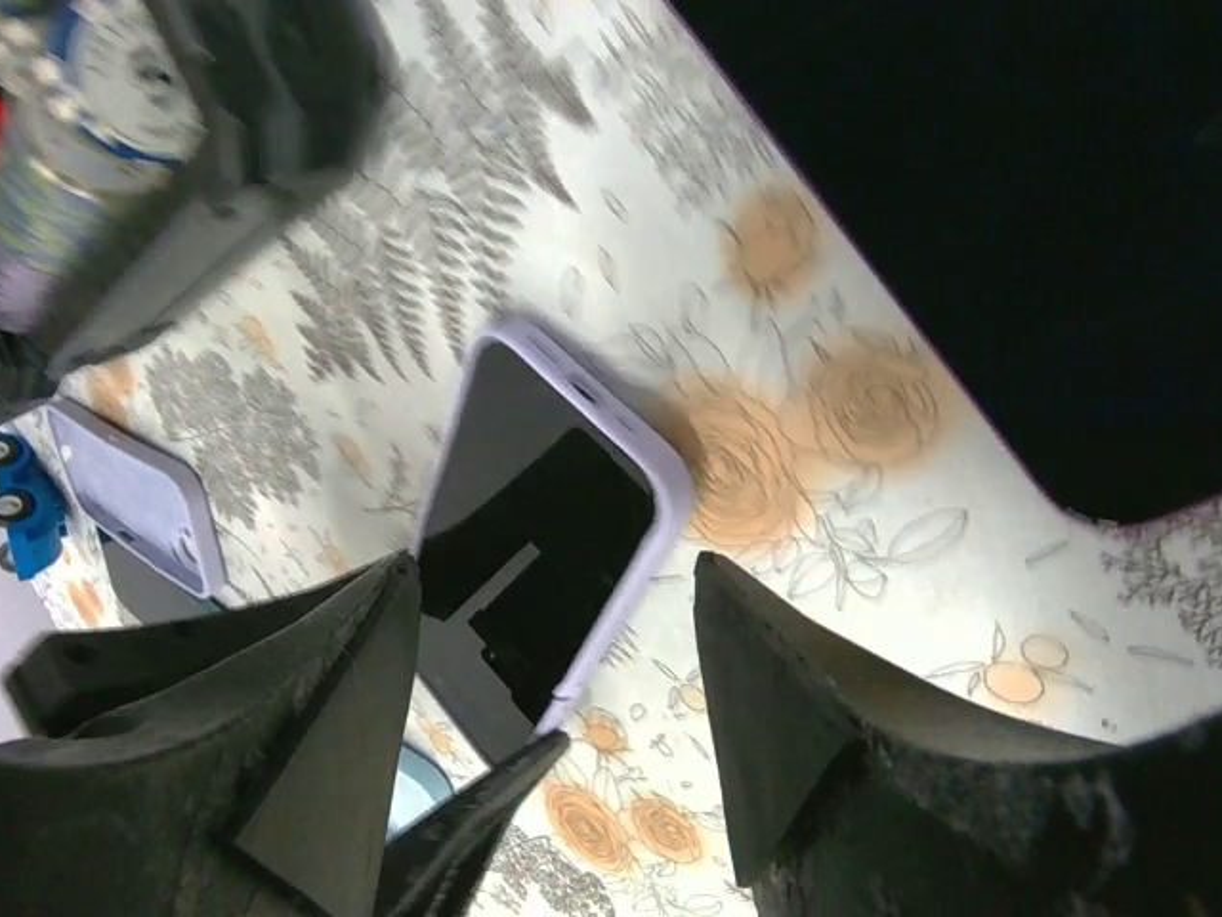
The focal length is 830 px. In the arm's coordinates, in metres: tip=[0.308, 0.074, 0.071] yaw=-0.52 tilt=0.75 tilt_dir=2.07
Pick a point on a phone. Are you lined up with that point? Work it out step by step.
Phone: pixel (535, 526)
Spot straight below the gripper: (733, 438)
Gap right in the image: about -0.054 m
Gap up in the image: about -0.042 m
Image right, in the arm's axes = (cos(yaw), sin(yaw)) = (cos(-0.52), sin(-0.52)) = (0.868, -0.497)
Image up, in the arm's axes = (-sin(yaw), cos(yaw)) = (0.497, 0.868)
Move = gap right * image right + gap up * image up = -0.054 * (0.868, -0.497) + (-0.042) * (0.497, 0.868) = (-0.068, -0.010) m
Target = tip + move = (0.308, 0.074) + (-0.068, -0.010) = (0.240, 0.064) m
Distance to move = sqrt((-0.068)^2 + (-0.010)^2) = 0.069 m
Lined up (within 0.02 m)? 0.069 >= 0.02, so no
